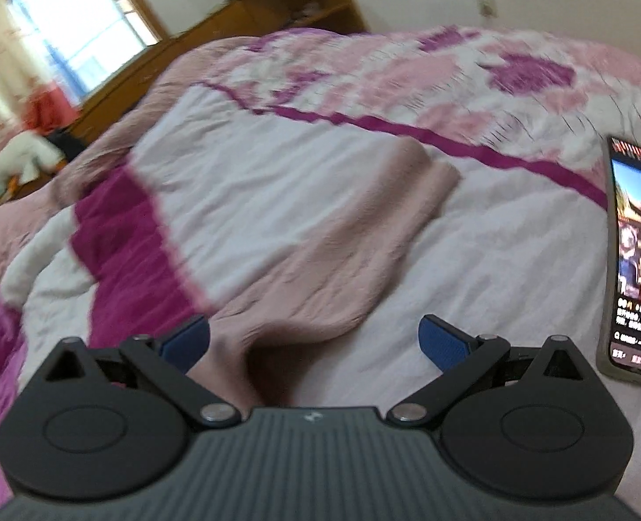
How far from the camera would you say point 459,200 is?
0.176 metres

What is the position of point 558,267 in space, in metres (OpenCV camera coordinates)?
(0.113, 0.005, 0.125)

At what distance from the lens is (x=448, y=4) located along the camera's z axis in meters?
0.992

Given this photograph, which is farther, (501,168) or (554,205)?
(501,168)

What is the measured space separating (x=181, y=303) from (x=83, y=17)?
9.160 feet

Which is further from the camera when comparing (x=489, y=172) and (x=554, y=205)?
(x=489, y=172)

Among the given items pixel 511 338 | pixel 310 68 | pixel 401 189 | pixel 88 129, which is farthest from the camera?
pixel 88 129

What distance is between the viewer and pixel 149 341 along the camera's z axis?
8.8 centimetres

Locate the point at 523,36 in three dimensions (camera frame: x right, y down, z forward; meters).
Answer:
(0.219, -0.232, 0.235)

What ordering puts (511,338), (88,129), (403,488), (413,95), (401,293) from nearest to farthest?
(403,488) < (511,338) < (401,293) < (413,95) < (88,129)

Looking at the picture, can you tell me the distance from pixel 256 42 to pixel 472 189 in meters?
0.726

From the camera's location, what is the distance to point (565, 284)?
0.120m

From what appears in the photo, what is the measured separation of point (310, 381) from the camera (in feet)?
0.512

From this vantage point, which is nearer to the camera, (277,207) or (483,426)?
(483,426)

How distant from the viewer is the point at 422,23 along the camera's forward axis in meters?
1.174

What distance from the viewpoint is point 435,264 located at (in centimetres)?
16.2

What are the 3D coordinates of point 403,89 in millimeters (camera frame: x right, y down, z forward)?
(76, -154, 261)

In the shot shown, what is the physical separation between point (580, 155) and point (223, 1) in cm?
276.3

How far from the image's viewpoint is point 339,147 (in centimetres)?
25.4

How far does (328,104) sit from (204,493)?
34.2 centimetres

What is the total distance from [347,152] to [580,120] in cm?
18.1

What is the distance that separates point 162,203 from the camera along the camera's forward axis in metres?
0.385

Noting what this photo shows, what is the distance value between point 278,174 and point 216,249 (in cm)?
8.4
